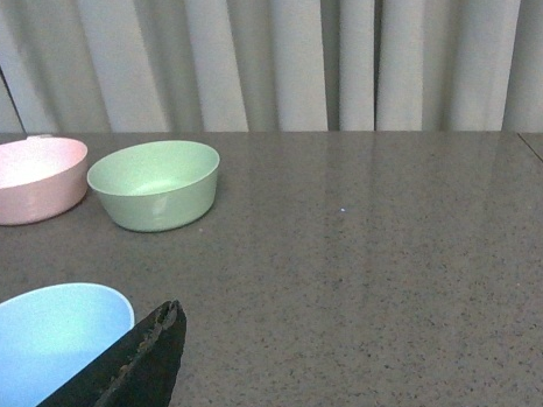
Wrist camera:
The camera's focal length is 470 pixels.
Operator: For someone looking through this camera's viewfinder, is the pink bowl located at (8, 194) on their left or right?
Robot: left
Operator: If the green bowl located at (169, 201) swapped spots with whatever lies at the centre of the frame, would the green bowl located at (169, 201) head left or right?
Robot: right
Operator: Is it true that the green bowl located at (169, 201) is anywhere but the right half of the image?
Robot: yes
